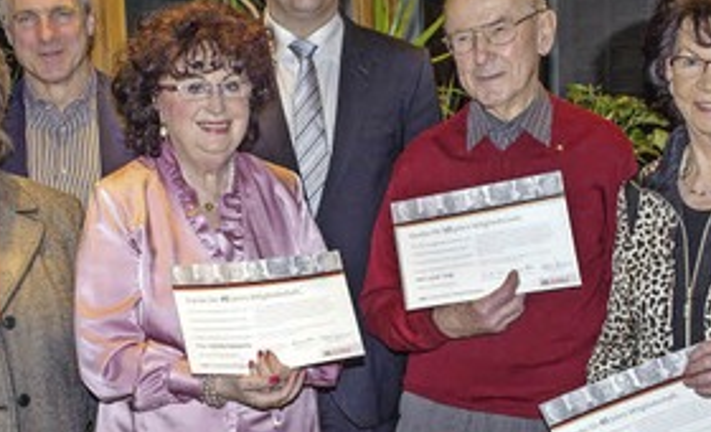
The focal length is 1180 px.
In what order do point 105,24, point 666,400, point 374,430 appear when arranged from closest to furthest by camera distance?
point 666,400 < point 374,430 < point 105,24

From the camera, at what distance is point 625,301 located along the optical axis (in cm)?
212

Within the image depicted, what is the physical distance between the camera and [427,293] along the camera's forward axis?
2163 mm

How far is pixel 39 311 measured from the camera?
6.89 feet

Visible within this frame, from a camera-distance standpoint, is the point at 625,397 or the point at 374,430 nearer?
the point at 625,397

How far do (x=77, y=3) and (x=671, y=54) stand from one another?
1367mm

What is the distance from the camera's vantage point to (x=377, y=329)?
2335mm

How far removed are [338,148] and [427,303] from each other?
21.0 inches

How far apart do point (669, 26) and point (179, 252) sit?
94 cm

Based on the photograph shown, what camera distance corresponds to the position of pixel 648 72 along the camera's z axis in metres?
2.14

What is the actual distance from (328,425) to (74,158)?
33.4 inches

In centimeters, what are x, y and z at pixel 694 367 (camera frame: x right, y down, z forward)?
(56, 25, 195)

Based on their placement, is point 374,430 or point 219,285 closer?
point 219,285

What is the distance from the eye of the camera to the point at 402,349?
231cm

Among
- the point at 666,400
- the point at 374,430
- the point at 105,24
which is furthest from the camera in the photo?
the point at 105,24

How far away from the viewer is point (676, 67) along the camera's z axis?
2.07m

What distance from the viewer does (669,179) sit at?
210 cm

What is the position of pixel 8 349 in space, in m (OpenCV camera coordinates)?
(-0.62, 0.24, 2.07)

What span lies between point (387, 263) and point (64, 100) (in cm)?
91

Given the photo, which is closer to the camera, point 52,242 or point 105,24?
point 52,242

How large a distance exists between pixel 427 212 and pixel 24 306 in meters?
0.75

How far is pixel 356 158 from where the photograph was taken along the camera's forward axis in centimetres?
256

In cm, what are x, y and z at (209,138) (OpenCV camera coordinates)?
(-26, -14, 210)
